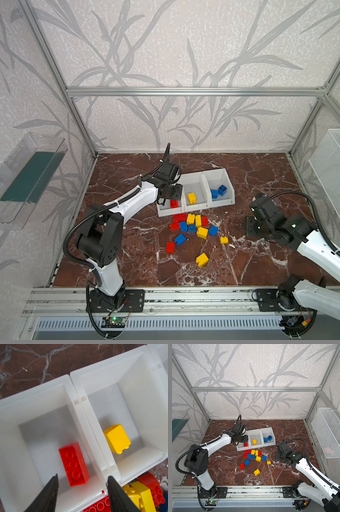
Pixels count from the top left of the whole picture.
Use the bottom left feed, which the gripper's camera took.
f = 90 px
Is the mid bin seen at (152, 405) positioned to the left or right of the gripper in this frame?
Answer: right
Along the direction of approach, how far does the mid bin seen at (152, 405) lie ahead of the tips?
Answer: 89 millimetres
